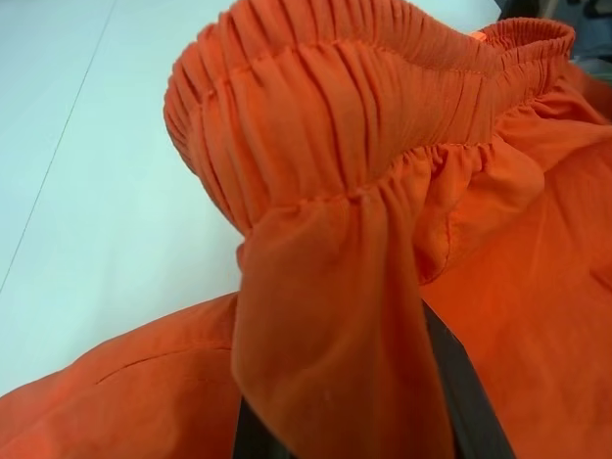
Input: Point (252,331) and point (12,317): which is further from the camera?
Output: point (12,317)
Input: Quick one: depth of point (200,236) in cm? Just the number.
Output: 23.5
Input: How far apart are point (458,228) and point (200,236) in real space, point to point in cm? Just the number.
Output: 17.3
